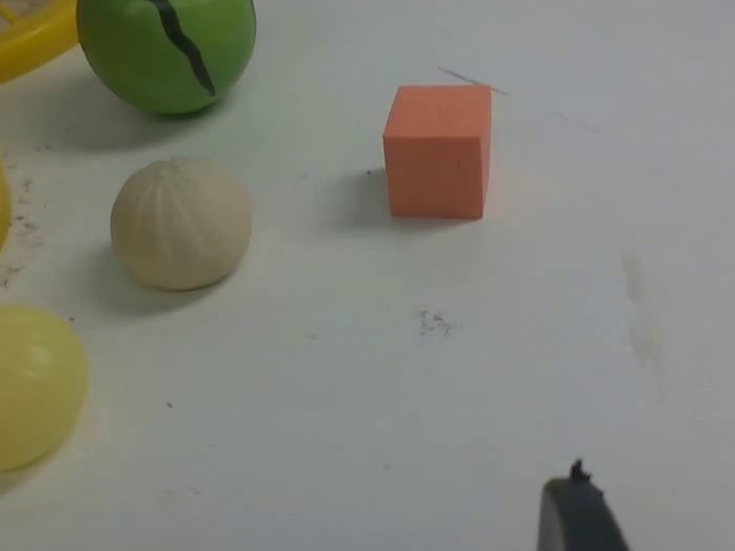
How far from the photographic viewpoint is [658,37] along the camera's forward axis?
43.2 centimetres

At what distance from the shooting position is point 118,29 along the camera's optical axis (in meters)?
0.385

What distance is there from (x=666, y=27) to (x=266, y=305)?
0.232m

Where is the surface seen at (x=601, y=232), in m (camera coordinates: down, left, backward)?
(-0.015, -0.082, -0.341)

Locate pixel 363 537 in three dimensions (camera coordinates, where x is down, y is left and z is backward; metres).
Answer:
(0.072, 0.001, -0.258)

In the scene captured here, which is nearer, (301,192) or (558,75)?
(301,192)

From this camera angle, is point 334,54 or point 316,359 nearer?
point 316,359

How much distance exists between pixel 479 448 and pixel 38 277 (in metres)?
0.186

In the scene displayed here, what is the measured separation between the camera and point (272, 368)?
309 millimetres

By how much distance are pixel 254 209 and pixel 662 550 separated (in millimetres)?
200

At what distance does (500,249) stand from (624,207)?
48 mm

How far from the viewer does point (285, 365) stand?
12.20 inches

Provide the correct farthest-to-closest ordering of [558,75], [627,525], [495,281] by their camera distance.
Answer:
1. [558,75]
2. [495,281]
3. [627,525]

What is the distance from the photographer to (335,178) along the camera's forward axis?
0.383m

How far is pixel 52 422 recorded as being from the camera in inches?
11.04

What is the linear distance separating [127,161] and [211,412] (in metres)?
0.156

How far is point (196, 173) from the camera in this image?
33.2 cm

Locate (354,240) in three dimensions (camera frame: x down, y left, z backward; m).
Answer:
(-0.013, 0.005, -0.353)

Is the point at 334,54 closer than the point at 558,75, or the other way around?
the point at 558,75

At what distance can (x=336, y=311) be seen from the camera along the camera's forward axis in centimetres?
32.6

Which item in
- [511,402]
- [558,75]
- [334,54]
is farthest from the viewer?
[334,54]

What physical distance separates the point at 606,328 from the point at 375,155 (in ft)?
0.425

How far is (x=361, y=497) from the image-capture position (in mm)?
269
